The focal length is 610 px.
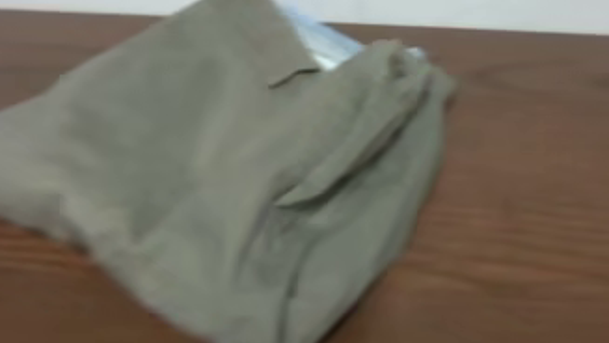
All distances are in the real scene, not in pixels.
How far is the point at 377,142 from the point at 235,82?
0.412 ft

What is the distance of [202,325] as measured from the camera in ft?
0.94

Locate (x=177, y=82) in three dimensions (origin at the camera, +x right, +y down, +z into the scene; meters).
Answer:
(-0.083, -0.060, 0.436)

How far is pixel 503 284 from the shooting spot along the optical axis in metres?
0.32

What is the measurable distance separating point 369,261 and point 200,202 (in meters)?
0.09

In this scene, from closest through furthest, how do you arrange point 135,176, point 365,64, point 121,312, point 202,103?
point 121,312
point 135,176
point 365,64
point 202,103

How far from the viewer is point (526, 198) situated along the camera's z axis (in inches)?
14.75

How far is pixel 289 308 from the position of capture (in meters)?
0.28

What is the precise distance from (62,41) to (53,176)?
0.30 metres

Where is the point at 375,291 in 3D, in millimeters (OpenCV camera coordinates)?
(38, 64, 322)

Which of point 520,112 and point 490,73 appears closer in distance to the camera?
point 520,112

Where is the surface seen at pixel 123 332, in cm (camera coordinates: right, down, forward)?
(-8.6, 7.8, 31.5)

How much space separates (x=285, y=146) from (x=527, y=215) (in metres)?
0.15

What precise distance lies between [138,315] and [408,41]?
36.4 cm

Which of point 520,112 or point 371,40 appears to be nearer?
point 520,112

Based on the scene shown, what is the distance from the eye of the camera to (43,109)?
399 mm

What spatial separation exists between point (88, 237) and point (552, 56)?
0.42 metres

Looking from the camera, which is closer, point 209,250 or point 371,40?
point 209,250

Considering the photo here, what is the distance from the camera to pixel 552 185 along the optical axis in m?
0.38

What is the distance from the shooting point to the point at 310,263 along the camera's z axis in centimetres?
30.7

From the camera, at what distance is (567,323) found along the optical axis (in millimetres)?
292

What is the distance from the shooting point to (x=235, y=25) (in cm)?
47.7

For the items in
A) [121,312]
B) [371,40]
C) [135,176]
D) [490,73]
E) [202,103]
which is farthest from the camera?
[371,40]
